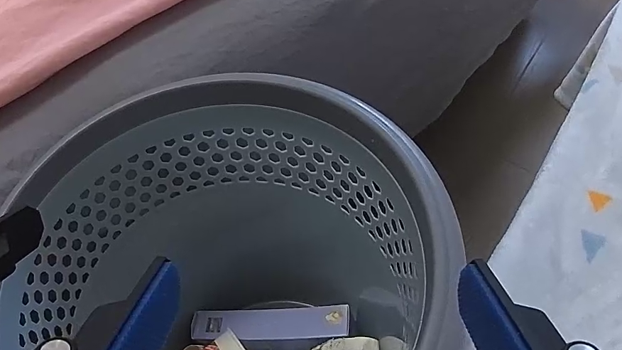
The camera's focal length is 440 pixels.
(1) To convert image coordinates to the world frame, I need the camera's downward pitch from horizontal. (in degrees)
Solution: 50°
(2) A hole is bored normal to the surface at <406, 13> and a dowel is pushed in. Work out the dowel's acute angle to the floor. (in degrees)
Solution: 8°
